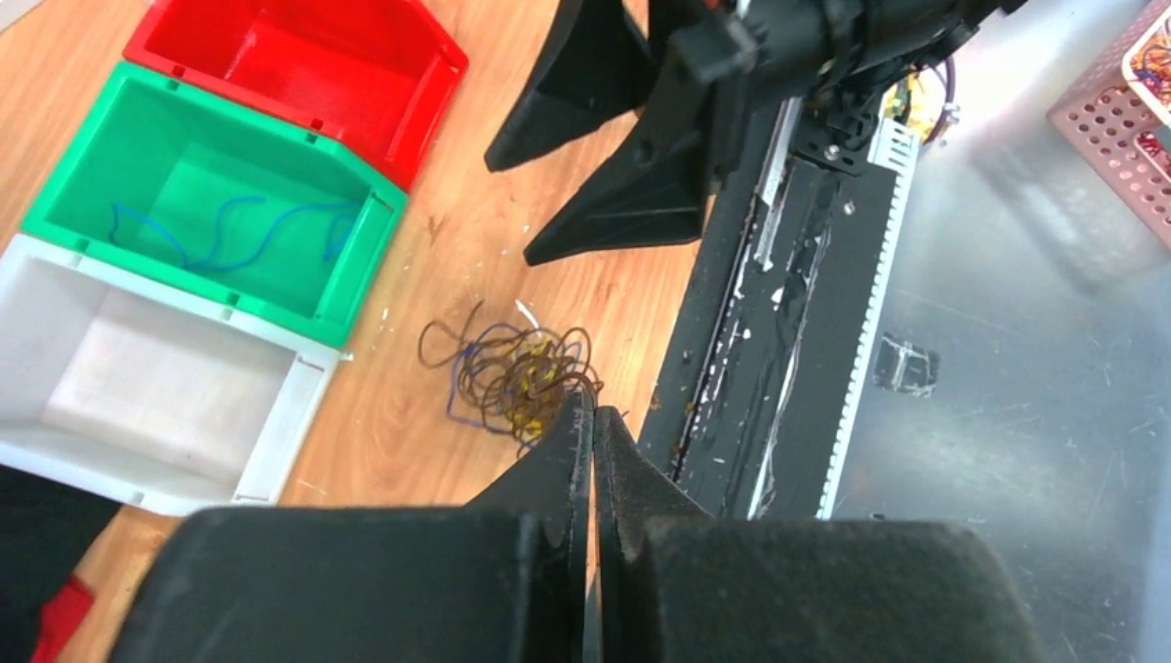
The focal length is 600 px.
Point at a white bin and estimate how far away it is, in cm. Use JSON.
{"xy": [160, 390], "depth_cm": 40.9}
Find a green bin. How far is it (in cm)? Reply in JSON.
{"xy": [200, 194], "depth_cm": 43.3}
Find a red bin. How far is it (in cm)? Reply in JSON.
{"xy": [351, 65], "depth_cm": 46.8}
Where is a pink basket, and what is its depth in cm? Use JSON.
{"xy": [1108, 116], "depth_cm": 52.7}
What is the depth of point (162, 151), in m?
0.41
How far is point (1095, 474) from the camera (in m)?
0.52
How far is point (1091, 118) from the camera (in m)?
0.54
